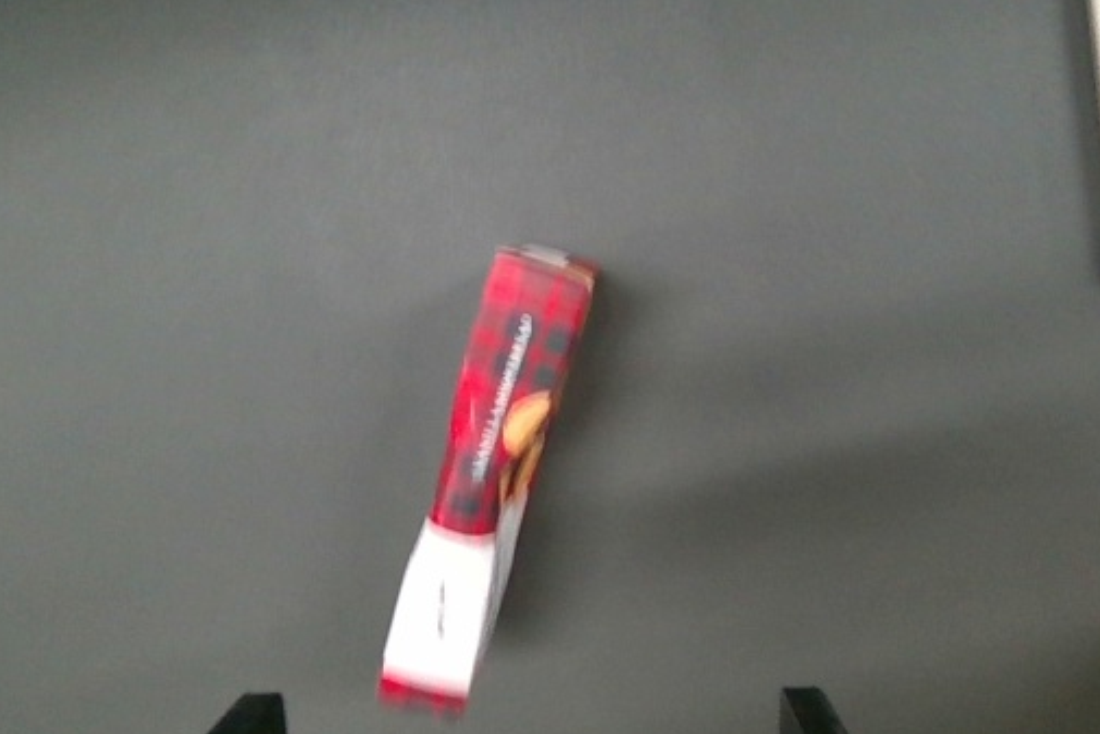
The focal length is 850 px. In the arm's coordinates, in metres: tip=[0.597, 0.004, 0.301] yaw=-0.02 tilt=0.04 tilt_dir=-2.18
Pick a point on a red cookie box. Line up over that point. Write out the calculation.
Red cookie box: pixel (499, 471)
Spot straight below the gripper: (577, 414)
Gap right in the image ~ -0.028 m
Gap up in the image ~ -0.003 m
Image right, in the arm's axes = (cos(yaw), sin(yaw)) = (cos(-0.02), sin(-0.02)) = (1.000, -0.020)
Image up, in the arm's axes = (-sin(yaw), cos(yaw)) = (0.020, 1.000)
Move = gap right * image right + gap up * image up = -0.028 * (1.000, -0.020) + (-0.003) * (0.020, 1.000) = (-0.028, -0.002) m
Goal = tip + move = (0.597, 0.004) + (-0.028, -0.002) = (0.569, 0.002) m
Length of the move = sqrt((-0.028)**2 + (-0.002)**2) = 0.028 m
Lined up already (within 0.02 m)? 0.028 >= 0.02, so no
